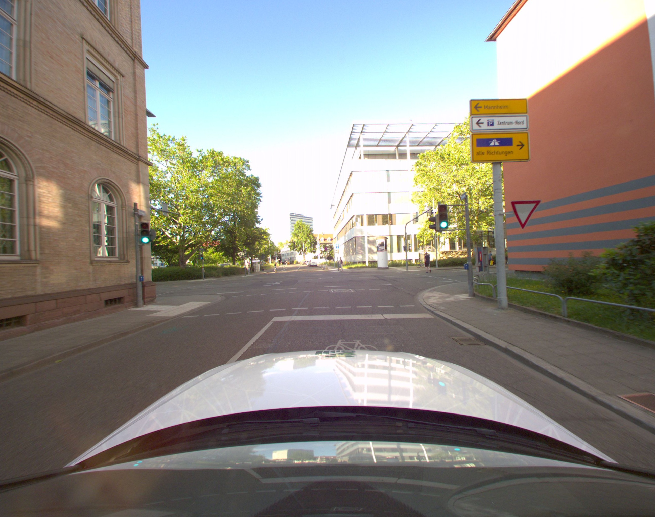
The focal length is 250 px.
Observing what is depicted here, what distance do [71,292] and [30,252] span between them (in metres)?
1.43

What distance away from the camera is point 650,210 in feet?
22.8

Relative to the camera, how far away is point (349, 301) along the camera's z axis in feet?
29.2

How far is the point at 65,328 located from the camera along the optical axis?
6.33 meters

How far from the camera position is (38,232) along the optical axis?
20.6ft

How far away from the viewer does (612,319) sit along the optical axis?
434 cm

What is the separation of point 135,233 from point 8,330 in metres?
4.92

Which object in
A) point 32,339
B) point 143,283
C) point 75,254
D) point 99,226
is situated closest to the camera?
point 32,339

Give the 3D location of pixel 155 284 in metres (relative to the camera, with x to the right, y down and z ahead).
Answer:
(-7.58, 1.17, 10.50)

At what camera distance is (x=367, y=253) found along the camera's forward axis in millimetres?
38328

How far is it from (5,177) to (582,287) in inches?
568

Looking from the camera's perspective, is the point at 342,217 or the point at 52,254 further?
the point at 342,217

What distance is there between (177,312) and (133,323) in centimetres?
190

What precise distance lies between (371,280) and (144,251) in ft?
40.5

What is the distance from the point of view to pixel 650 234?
3.97 meters

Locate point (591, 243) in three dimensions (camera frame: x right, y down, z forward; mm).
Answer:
(8973, -460, 8486)

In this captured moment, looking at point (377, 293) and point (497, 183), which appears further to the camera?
point (377, 293)

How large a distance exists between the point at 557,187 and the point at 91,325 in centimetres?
1620

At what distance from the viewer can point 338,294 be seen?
10.6m

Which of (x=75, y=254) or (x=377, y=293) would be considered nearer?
(x=75, y=254)

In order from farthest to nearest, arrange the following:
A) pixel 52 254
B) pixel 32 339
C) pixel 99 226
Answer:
pixel 99 226, pixel 52 254, pixel 32 339

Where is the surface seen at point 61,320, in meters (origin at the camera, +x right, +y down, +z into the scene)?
(-7.30, 1.70, 6.61)

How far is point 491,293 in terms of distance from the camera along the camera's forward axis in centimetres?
769
